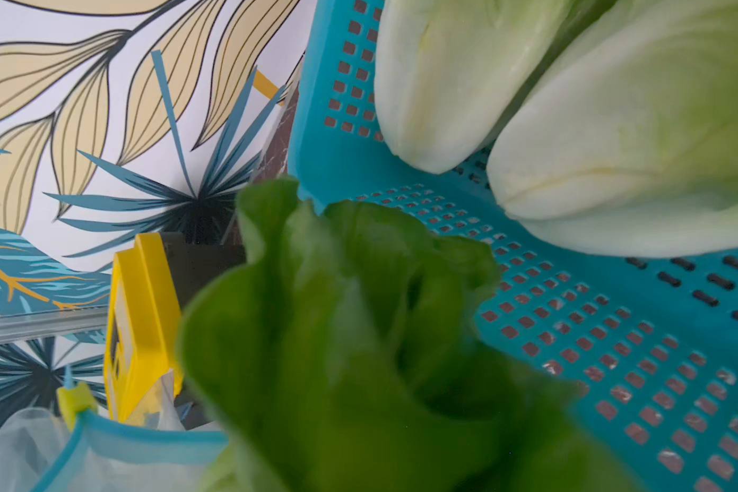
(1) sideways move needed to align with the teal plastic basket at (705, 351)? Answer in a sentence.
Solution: Lining my fingers up with the teal plastic basket at (705, 351) takes a sideways move of 17.4 centimeters right.
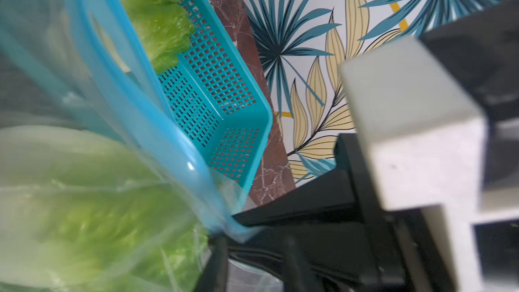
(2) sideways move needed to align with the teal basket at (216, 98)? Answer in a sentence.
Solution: Lining my fingers up with the teal basket at (216, 98) takes a sideways move of 8.1 centimeters left.
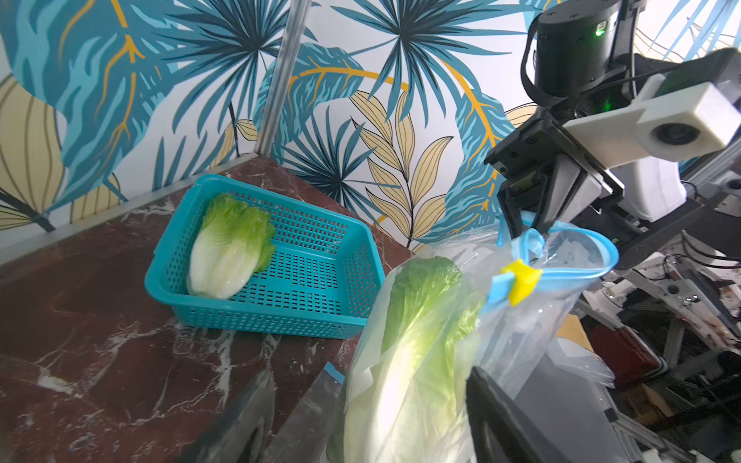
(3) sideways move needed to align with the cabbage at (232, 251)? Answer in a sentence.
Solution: Lining my fingers up with the cabbage at (232, 251) takes a sideways move of 21.3 centimeters left.
